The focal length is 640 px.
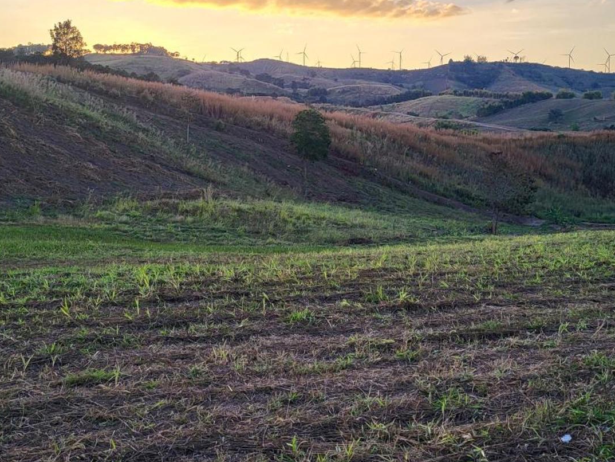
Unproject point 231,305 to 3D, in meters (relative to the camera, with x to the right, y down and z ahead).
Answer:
(-0.94, 0.91, 8.11)

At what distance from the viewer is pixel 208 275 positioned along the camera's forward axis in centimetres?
1003

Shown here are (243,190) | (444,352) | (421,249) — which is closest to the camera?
(444,352)

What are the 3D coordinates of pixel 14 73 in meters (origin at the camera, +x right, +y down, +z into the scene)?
(-17.69, -9.56, 38.44)

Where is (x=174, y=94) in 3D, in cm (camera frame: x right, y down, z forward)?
(-985, -1018, 4681)

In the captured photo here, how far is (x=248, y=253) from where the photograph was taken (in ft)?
52.2

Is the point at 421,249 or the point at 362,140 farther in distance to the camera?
the point at 362,140

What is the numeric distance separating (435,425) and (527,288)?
4.80 m

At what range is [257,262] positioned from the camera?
39.5ft

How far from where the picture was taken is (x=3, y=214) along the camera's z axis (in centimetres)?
2142

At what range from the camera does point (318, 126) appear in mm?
36188

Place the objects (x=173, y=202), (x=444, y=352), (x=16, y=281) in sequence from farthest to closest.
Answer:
(x=173, y=202) → (x=16, y=281) → (x=444, y=352)

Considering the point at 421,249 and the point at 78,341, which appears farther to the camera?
the point at 421,249

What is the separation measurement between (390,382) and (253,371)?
47.2 inches

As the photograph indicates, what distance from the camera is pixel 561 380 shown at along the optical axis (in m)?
5.34

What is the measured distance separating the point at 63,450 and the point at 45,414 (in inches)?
26.3

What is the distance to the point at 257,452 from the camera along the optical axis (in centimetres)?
429

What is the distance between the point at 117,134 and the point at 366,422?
31.7 meters

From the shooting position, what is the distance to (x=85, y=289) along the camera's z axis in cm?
891

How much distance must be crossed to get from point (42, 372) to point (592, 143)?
55812 mm

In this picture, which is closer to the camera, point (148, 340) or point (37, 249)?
point (148, 340)

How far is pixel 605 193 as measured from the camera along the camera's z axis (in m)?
48.0

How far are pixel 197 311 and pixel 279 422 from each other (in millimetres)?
3340
